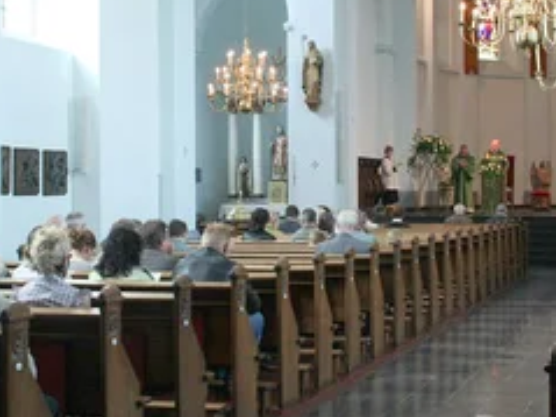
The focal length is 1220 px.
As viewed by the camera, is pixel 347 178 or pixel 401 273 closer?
pixel 401 273

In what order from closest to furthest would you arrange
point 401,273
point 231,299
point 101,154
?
1. point 231,299
2. point 401,273
3. point 101,154

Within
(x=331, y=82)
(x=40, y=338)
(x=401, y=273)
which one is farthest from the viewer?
(x=331, y=82)

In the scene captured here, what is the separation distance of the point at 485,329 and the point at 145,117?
4557 millimetres

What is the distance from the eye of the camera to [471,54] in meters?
27.4

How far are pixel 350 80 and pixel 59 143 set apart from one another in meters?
9.22

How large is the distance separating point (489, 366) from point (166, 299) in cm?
397

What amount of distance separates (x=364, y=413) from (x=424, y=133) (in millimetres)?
18218

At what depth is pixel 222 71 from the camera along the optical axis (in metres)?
20.4

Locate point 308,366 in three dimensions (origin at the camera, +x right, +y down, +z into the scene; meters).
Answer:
(0.20, 1.02, 7.99)

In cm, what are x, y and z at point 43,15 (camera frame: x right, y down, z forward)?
(-250, -206, 1307)

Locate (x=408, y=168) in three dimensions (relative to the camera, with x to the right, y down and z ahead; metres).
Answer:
(2.62, -0.79, 24.41)

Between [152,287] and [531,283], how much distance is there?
11728mm

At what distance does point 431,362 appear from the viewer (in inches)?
378

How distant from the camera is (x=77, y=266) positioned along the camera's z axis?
7444mm

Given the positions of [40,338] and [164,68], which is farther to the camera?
[164,68]

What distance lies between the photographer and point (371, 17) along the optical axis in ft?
76.4

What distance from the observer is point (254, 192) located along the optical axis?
25.3 meters

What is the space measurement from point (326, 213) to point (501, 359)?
3.78 m

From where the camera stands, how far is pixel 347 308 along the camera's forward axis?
8.78 meters

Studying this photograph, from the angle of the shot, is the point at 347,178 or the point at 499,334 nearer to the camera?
the point at 499,334

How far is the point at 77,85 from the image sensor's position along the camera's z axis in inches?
511

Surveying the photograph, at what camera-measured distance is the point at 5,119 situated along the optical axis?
1181 centimetres
